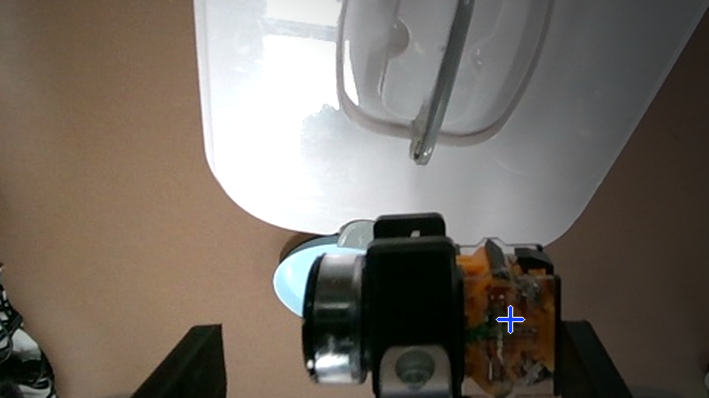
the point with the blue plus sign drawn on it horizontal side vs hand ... right
